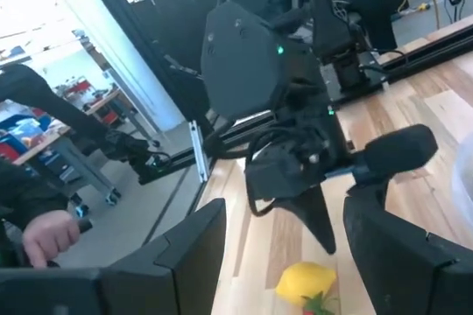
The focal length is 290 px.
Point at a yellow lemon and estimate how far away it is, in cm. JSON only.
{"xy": [307, 280], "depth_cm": 27.9}
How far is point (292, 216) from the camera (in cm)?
41.6
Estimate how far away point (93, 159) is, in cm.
369.1
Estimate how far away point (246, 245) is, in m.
0.42
